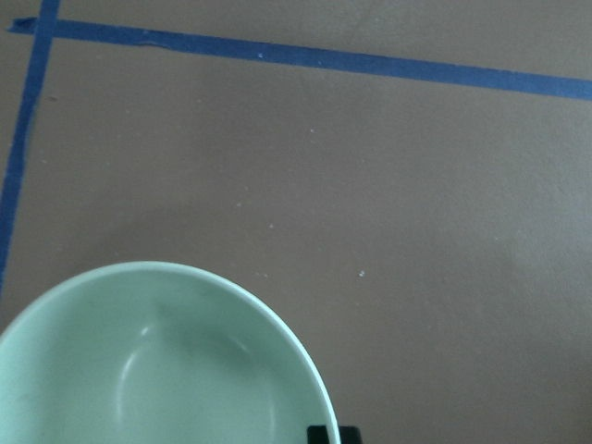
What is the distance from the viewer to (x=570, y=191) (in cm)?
20.7

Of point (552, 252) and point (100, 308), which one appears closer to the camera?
point (100, 308)

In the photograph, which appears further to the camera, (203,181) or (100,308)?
(203,181)

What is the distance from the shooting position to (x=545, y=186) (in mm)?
208

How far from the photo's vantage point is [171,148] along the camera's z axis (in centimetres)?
21.3

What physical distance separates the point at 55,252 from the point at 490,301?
211 mm

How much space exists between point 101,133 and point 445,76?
175 mm

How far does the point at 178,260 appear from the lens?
0.680 ft

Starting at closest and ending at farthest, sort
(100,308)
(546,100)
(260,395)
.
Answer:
(100,308)
(260,395)
(546,100)

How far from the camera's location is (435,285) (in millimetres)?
204

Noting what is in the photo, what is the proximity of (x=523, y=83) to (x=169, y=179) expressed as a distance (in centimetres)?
18.2

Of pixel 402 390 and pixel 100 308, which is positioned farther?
pixel 402 390

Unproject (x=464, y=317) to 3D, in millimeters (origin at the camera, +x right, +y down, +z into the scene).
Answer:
(79, 46, 202)

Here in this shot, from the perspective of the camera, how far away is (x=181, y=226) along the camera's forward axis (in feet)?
0.686

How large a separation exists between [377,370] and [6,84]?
0.768 feet

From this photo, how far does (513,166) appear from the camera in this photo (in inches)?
8.23

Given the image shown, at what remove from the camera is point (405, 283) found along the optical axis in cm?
20.4

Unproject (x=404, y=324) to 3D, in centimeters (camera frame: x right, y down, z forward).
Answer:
(5.1, 4.9, 20.2)

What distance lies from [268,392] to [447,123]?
15.4cm

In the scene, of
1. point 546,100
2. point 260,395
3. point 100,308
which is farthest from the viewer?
point 546,100

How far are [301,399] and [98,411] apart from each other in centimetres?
8.7

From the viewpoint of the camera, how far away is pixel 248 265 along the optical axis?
8.13 inches

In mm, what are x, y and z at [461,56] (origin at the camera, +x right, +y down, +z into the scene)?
(83, -83, 215)
